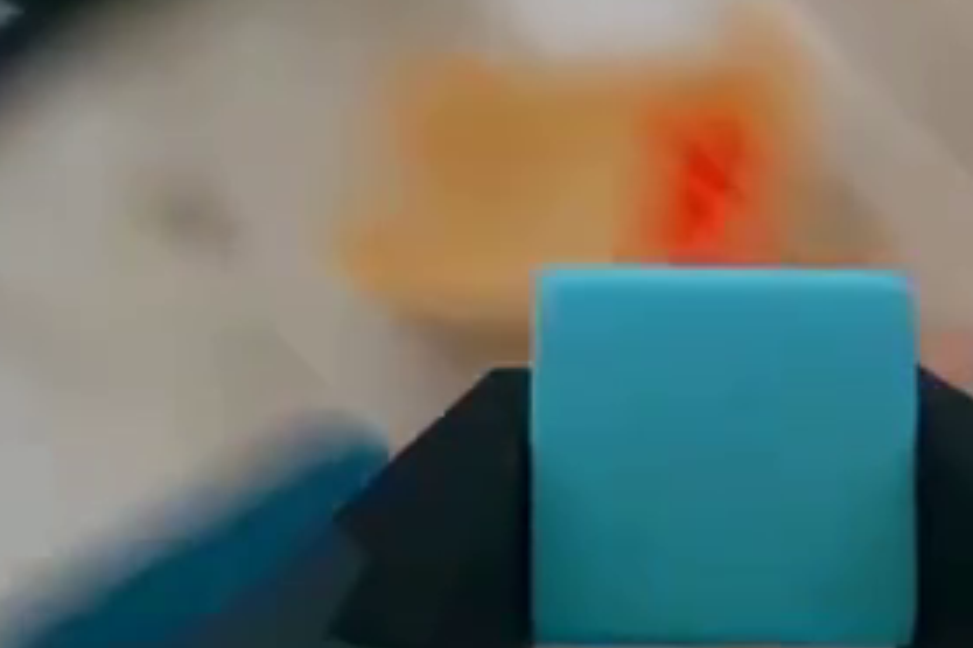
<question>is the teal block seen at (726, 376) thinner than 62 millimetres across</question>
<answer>Yes.</answer>
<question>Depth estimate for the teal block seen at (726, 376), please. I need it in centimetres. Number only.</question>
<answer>8.9</answer>
